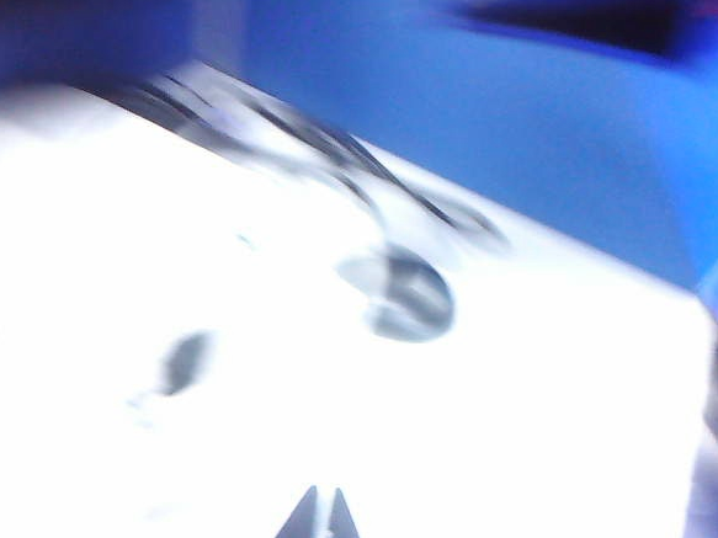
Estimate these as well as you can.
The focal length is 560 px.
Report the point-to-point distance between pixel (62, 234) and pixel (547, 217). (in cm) Around 42.3 centimetres, point to point.
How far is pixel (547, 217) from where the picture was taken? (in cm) 55.3 centimetres.
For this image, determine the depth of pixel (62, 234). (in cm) That's 37.5 centimetres.
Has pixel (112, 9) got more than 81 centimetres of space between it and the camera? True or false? false
